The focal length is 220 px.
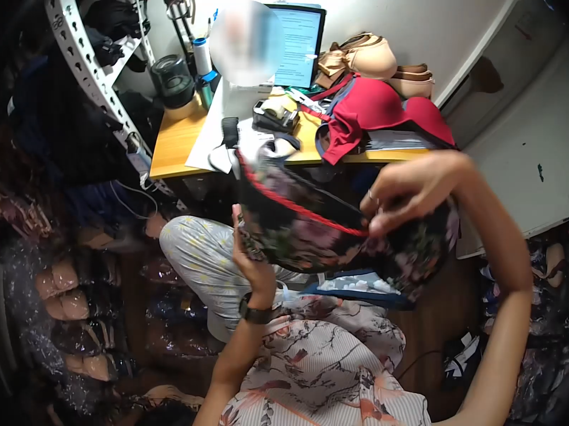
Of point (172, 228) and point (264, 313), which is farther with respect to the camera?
point (172, 228)

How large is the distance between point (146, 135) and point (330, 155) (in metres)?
0.479

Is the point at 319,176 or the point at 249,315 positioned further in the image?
the point at 319,176

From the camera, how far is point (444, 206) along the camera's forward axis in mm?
182

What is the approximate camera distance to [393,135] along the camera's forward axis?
1.568 ft

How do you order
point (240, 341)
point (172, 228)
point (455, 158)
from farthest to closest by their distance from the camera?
point (172, 228) > point (240, 341) > point (455, 158)

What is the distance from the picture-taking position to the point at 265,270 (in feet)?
1.027

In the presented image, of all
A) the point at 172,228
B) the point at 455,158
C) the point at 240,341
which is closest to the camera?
the point at 455,158

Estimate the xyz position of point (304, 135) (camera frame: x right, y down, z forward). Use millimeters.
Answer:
(43, -168, 451)

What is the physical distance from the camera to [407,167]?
17.5 centimetres

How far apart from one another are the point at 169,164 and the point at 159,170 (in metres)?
0.024

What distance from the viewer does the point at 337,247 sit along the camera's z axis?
171 mm

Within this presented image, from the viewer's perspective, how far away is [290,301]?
447 millimetres

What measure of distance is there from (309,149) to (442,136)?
35.2cm

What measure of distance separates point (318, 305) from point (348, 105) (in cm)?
45.8

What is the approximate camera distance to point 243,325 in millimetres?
303

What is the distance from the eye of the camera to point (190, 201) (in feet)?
1.953

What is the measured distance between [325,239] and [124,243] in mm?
943

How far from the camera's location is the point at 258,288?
12.21 inches

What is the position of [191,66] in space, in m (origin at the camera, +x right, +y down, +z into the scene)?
(-0.247, -0.388, 0.442)

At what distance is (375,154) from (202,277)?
473mm

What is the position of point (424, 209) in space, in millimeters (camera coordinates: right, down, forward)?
(130, -4, 174)

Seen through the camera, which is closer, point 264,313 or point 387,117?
point 264,313
